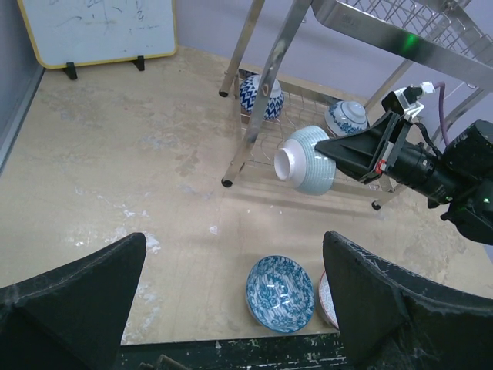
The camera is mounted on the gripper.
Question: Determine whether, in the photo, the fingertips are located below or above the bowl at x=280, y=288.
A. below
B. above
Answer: B.

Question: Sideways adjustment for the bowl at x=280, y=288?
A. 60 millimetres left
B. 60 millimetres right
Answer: B.

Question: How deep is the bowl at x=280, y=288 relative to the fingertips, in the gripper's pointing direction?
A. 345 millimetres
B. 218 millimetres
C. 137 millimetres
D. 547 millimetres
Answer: C.

